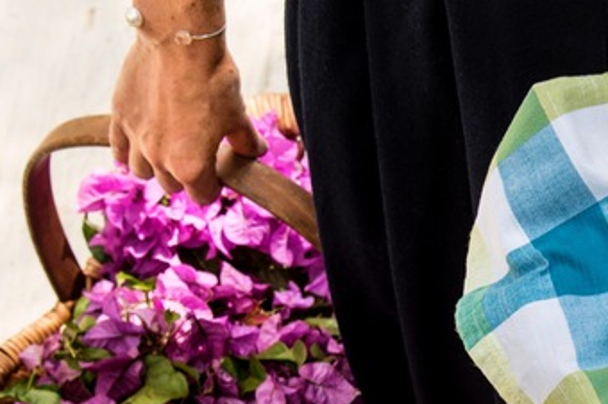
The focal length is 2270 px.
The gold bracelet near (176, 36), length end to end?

Approx. 0.06 meters

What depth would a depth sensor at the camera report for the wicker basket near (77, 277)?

Approx. 1.84 meters

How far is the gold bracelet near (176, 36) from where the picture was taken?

Approx. 1.54 meters

